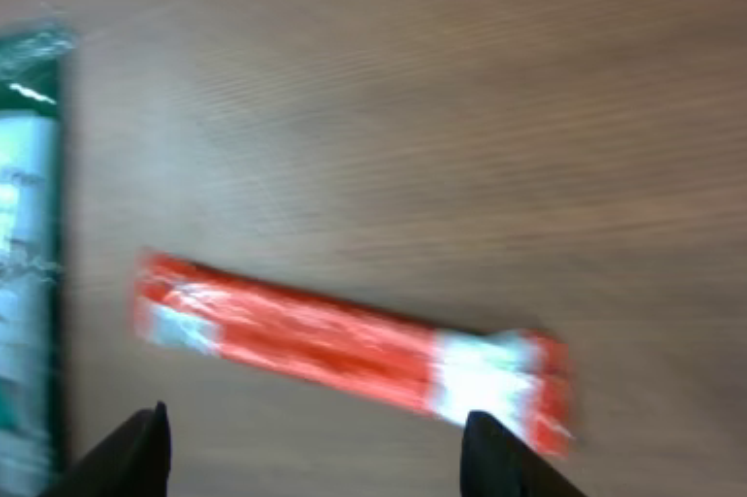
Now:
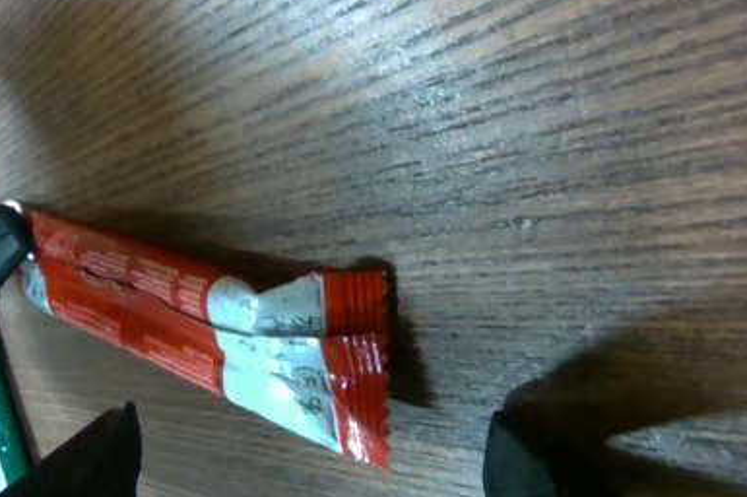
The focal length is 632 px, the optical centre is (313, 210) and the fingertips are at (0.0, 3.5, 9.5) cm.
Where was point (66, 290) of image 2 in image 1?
[256, 334]
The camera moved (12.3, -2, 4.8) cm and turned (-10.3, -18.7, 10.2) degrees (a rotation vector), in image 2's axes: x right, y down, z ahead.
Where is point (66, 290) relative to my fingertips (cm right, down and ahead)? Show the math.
In image 1: (256, 334)
Lens distortion: small
With the camera's turn undone = (256, 334) rotated by (10.3, 18.7, -10.2) degrees = (477, 210)
Shift in x = 477 − 66 = 411 px
Pixels from centre = 477 − 313 = 164 px
Depth = (focal length × move right − pixels from centre × move ahead) / shift = (632 × 12.3 − 164 × 4.8) / 411 = (7773.6 − 787.2) / 411 = 6986.4 / 411 = 17.0 cm
Right of the camera = (x − centre x) × depth / focal length = (66 − 313) × 17.0 / 632 = -6.6 cm
Down from the camera = (y − centre y) × depth / focal length = (290 − 210) × 17.0 / 632 = 2.2 cm
From the fingertips = (right, down, depth) − fingertips = (-6.6, 2.2, 17.0) − (0.0, 3.5, 9.5) = (-6.6, -1.3, 7.5) cm
Would closing now pinch that exact spot? no
